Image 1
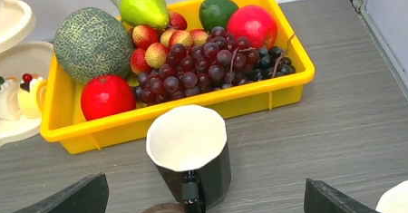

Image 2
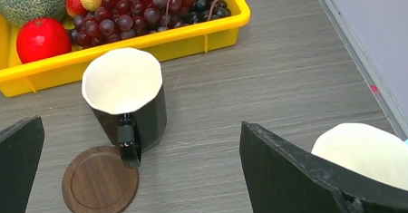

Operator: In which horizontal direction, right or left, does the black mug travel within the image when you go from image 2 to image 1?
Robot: right
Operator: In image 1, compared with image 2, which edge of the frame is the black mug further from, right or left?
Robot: left
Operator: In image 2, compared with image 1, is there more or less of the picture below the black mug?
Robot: more
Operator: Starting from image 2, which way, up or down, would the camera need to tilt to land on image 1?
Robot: up
